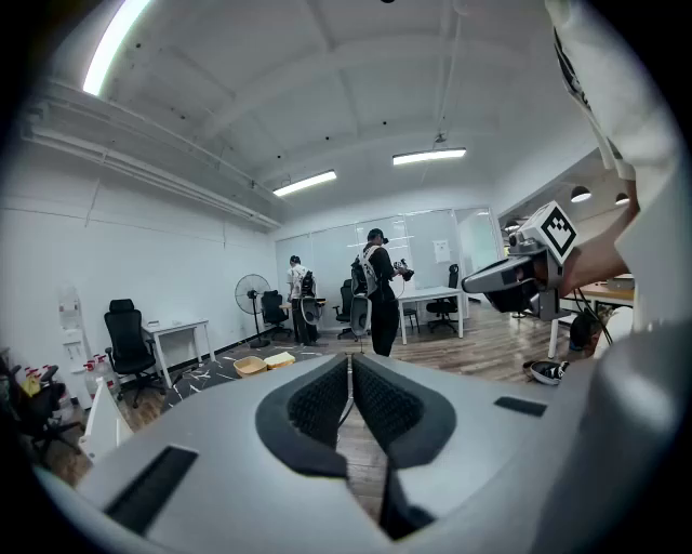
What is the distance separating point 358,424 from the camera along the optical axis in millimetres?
1004

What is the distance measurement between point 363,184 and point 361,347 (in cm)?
341.1

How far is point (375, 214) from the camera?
3.396 m

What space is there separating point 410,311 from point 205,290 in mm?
3615

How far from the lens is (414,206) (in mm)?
3207

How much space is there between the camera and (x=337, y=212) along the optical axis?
3.595 metres

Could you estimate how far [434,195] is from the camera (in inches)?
122.49

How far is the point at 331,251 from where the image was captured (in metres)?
3.614

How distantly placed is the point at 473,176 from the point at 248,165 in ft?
16.414

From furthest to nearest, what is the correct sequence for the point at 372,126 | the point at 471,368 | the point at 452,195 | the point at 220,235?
the point at 452,195 > the point at 220,235 > the point at 372,126 > the point at 471,368

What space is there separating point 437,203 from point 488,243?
143.1 centimetres

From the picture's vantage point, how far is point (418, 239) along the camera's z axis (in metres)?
3.165

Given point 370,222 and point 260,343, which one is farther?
point 370,222

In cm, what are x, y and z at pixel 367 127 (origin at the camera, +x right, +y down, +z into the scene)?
(35.2, -266.1, 229.6)

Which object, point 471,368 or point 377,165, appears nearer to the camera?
point 471,368

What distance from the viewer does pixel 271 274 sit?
13.347 feet

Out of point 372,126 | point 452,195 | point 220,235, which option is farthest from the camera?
point 452,195

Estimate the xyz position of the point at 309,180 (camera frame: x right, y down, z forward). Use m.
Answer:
(-0.621, -1.592, 2.435)

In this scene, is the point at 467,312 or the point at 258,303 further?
the point at 258,303

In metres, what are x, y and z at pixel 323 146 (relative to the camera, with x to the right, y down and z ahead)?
(-0.437, -2.419, 2.555)

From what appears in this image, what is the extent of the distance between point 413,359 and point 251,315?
10.843 ft

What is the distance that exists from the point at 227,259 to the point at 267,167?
2.093m

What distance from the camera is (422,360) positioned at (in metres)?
1.706
